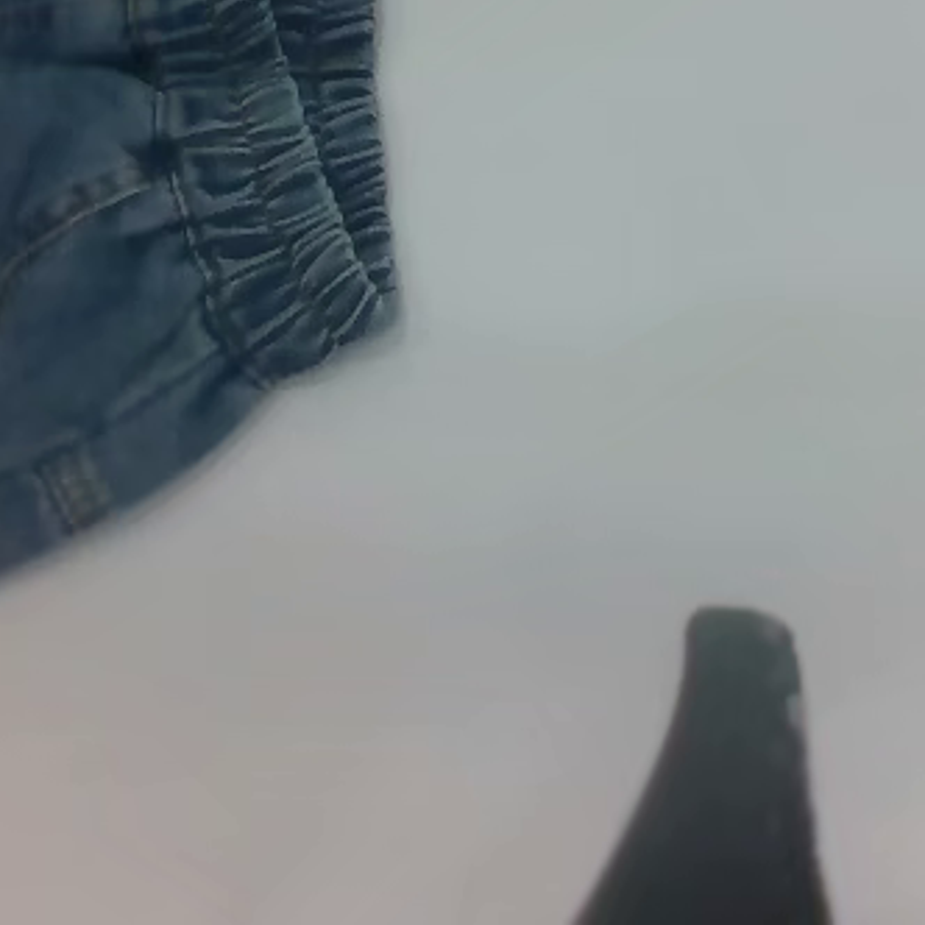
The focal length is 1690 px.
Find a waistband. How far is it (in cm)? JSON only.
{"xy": [285, 90], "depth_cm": 50.1}
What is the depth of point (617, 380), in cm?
45.2
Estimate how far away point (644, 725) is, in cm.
40.2
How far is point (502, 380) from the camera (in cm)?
45.4
